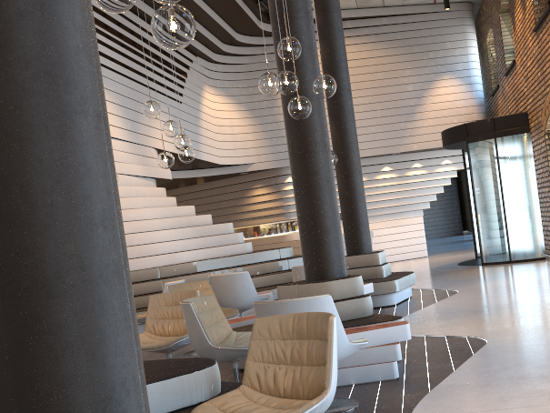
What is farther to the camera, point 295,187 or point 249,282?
point 249,282

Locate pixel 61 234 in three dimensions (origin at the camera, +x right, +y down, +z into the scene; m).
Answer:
(-0.44, 0.06, 1.67)

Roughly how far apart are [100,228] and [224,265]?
10.6 m

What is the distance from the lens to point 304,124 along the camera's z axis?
6948 mm

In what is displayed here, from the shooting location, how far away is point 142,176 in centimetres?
1309

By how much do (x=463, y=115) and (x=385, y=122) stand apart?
1.95 meters

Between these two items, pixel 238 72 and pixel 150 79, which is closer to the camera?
pixel 150 79

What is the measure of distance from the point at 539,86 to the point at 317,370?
10.7 m

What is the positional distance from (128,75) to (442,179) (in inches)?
408

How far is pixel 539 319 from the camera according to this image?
7.55 metres

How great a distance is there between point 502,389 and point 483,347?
1624 mm

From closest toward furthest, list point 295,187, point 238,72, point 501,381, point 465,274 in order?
point 501,381 < point 295,187 < point 465,274 < point 238,72

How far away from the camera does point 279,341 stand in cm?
400

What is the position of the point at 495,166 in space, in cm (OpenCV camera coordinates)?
(417, -77, 1505)

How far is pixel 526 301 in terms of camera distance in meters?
9.04

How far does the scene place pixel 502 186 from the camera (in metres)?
15.0

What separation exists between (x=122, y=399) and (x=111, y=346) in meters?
0.12

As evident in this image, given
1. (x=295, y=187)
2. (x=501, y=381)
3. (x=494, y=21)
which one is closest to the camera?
(x=501, y=381)

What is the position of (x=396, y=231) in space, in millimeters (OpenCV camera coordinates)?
(3197, 657, 20871)

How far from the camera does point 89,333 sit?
5.50ft

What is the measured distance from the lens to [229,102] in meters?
19.1

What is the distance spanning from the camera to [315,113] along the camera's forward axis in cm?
697

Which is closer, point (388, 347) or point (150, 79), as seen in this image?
point (388, 347)
